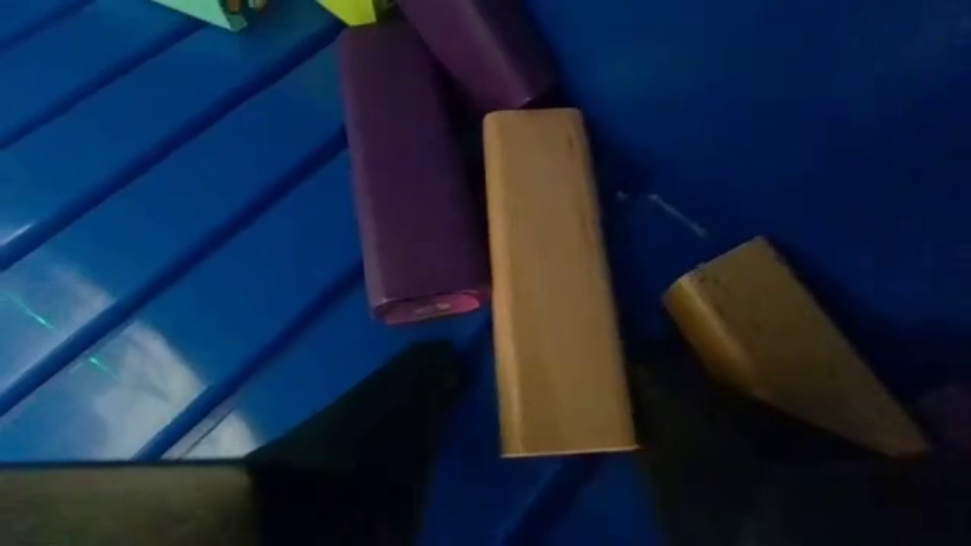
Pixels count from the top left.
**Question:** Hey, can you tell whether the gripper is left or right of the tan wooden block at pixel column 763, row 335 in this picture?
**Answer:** left

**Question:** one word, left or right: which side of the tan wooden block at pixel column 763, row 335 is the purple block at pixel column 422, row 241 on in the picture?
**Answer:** left

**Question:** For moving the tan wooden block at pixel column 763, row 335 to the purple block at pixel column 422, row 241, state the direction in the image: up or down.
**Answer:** up

